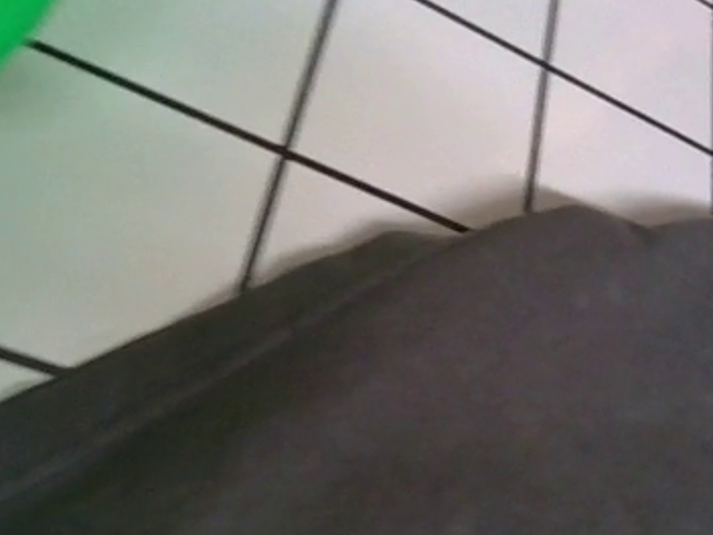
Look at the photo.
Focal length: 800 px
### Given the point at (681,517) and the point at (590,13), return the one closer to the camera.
The point at (681,517) is the nearer one.

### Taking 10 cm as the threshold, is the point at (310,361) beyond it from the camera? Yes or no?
yes

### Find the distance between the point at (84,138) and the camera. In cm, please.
25.7 cm from the camera.

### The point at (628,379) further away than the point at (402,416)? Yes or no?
yes

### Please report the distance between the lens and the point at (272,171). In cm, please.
Roughly 28.0 cm from the viewpoint.

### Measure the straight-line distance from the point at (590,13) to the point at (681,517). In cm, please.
23.6 cm or so.

